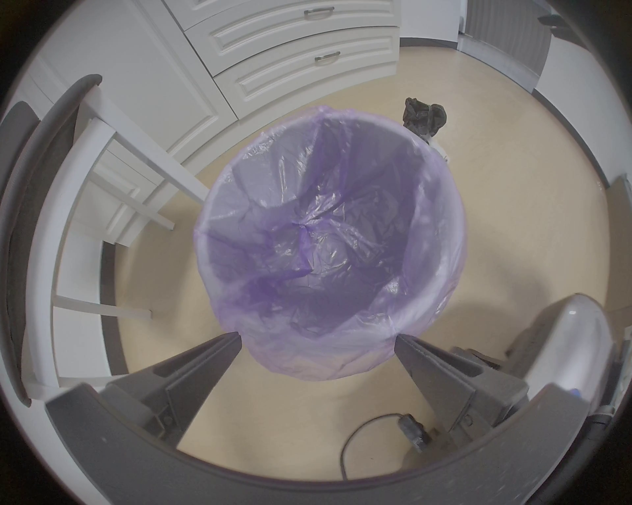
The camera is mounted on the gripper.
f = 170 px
### What's the depth to the spot at pixel column 307, row 115? Answer in millimetres. Roughly is fine.
155 mm

### What's the z-distance of the spot at pixel column 345, row 159 from the camera? Answer in millimetres. Roughly is fine.
184 mm

### Which sits closer to the camera, the spot at pixel column 257, row 398 or the spot at pixel column 320, row 148, in this frame?
The spot at pixel column 320, row 148

### The spot at pixel column 187, row 334 nearer to the lens than the spot at pixel column 256, row 145?
Nope

### Give me the depth of the spot at pixel column 183, row 227. Answer in millimetres. Roughly is fine.
494 mm

